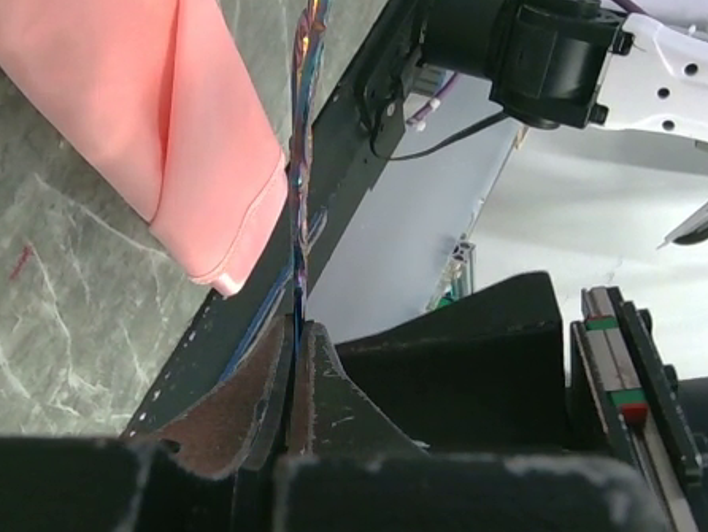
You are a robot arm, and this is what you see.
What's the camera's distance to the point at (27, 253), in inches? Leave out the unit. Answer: 9.2
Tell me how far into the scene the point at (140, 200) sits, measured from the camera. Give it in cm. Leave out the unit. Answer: 25.3
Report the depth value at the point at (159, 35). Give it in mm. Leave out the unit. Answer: 225
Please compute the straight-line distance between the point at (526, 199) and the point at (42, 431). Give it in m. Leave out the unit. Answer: 1.065
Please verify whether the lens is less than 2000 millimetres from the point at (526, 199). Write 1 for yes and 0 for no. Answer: 1
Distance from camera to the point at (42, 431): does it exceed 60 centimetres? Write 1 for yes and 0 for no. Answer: 0
